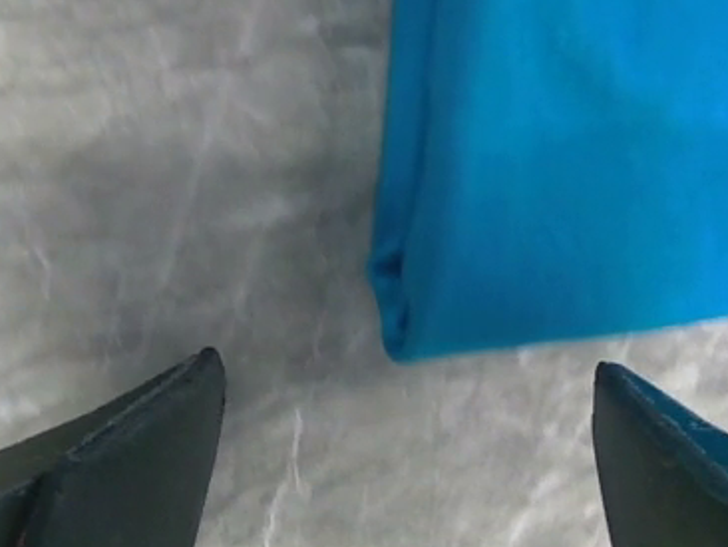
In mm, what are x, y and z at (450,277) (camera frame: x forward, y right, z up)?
(150, 17, -1)

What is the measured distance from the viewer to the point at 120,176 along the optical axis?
135 mm

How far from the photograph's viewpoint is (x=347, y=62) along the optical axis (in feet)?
0.458

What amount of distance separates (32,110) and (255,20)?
38mm

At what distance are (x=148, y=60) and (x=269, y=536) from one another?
0.108m

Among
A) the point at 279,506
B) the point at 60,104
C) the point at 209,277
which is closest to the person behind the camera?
the point at 60,104

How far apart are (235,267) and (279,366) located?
0.081 feet

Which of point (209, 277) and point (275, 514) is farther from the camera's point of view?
point (275, 514)

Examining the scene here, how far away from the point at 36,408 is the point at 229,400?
0.035 m

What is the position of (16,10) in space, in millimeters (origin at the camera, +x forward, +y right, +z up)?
(120, -51, 39)

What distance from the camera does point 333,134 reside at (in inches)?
5.68

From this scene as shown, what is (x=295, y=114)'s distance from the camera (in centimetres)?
14.0

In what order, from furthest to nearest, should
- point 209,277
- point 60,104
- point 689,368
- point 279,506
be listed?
point 689,368 → point 279,506 → point 209,277 → point 60,104

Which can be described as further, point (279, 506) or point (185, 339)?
point (279, 506)

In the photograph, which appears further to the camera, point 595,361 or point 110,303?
point 595,361

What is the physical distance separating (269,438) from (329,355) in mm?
23

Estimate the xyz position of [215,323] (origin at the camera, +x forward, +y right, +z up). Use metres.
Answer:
(0.153, -0.028, -0.010)

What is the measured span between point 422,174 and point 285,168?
2.5 centimetres

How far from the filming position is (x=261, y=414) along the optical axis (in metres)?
0.165

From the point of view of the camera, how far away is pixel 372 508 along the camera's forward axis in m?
0.187

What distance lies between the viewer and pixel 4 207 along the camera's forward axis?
0.431 ft

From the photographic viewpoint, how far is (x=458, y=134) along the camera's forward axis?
0.141 metres

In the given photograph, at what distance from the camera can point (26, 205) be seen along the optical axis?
13.2 cm
